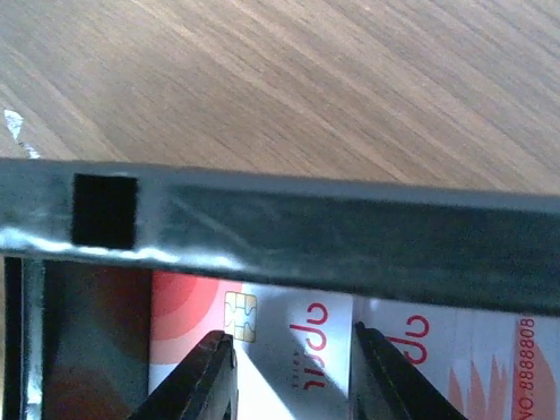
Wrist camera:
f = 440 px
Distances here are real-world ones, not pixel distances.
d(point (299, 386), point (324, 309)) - 0.019 m
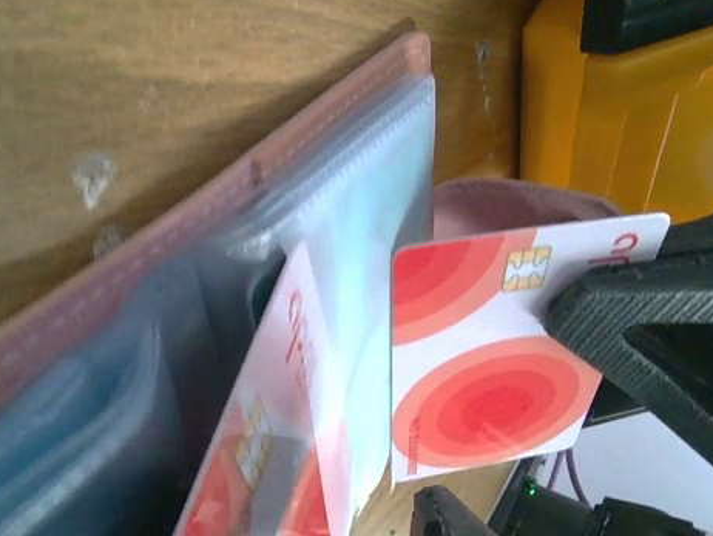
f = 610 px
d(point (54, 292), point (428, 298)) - 0.077 m
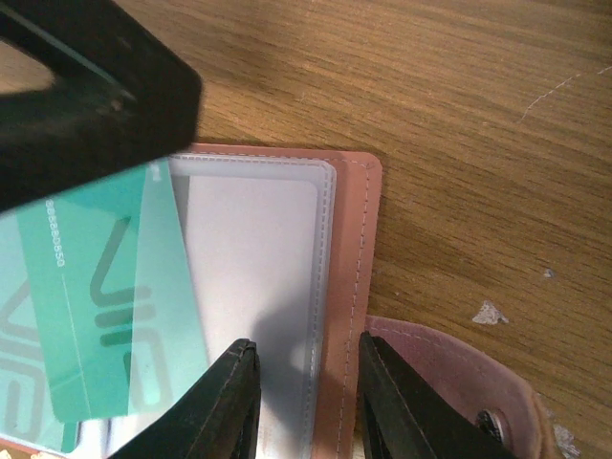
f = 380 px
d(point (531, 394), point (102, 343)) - 0.115 m
